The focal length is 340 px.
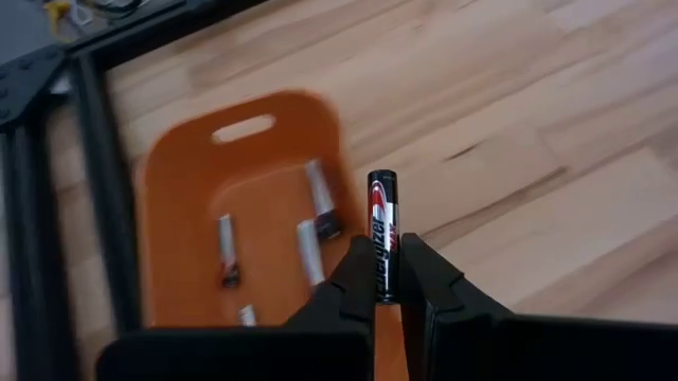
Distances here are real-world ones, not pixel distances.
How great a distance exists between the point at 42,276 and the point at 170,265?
98mm

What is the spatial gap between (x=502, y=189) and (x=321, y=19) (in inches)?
7.63

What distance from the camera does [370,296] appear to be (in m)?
0.07

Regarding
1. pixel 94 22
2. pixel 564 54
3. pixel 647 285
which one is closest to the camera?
pixel 647 285

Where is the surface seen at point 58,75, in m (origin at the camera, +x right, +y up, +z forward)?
(-0.214, 0.089, 0.257)

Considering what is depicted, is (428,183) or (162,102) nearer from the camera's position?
(428,183)

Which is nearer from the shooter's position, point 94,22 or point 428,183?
point 428,183

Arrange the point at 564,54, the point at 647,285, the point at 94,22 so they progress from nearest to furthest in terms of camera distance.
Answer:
the point at 647,285 → the point at 564,54 → the point at 94,22

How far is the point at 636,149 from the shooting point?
0.21m

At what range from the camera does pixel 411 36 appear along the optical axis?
262mm

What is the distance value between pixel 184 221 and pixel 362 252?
13.8cm

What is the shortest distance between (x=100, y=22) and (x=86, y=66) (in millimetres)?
55

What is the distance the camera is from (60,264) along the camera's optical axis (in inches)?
8.48

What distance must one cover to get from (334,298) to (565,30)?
285 mm

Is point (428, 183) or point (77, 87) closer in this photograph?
point (428, 183)

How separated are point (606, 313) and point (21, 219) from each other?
0.35 metres

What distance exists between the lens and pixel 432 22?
26.5cm

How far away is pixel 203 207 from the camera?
213mm

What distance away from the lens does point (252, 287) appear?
0.20m

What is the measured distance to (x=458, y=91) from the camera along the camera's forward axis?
0.787ft

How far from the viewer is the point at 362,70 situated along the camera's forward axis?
0.837 feet

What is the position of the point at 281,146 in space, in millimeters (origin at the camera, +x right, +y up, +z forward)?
(-37, 29, 214)

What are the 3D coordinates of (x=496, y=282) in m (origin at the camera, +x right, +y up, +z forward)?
(0.087, -0.050, 0.191)
